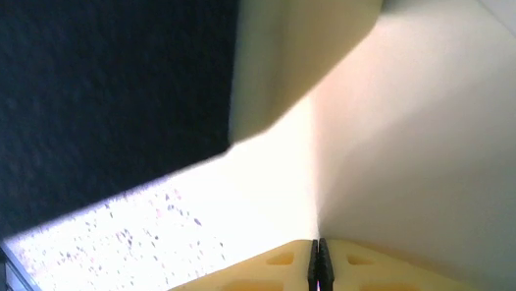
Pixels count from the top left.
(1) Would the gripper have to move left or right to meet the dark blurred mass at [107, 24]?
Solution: left
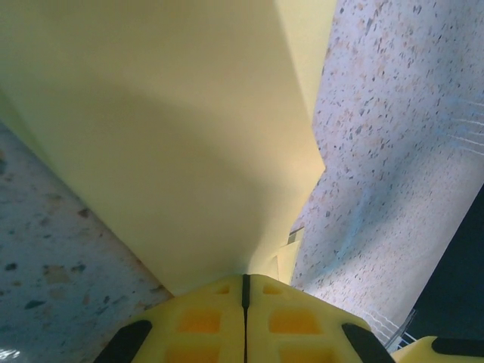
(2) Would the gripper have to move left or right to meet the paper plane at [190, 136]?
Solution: left
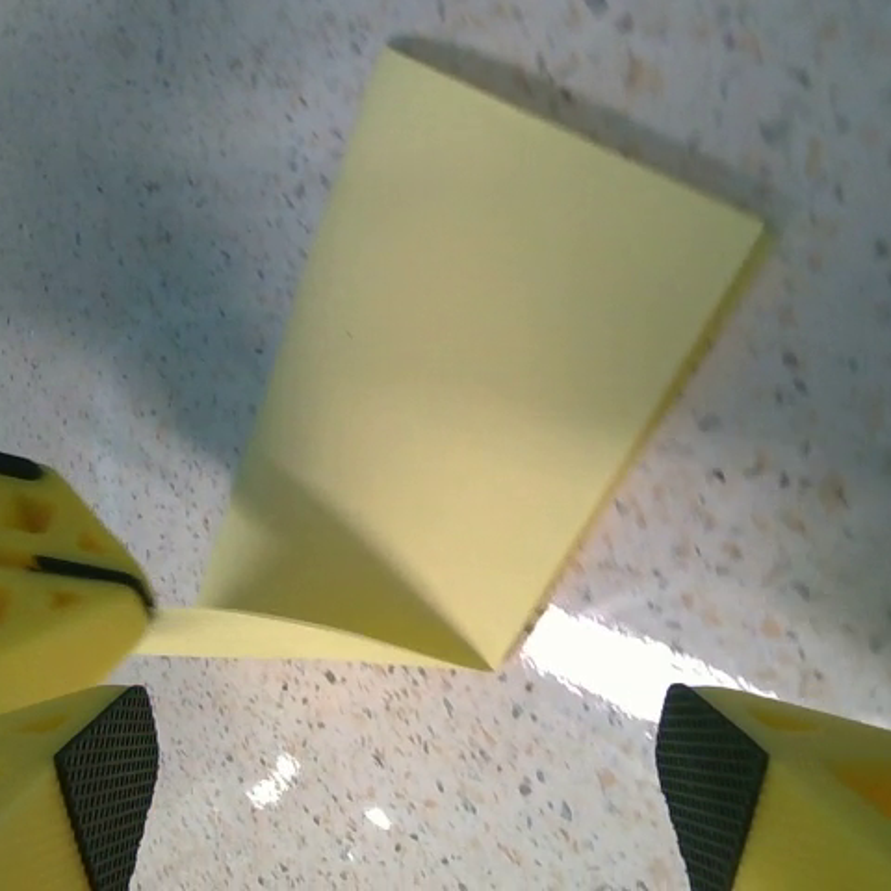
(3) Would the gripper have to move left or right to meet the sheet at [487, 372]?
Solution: right
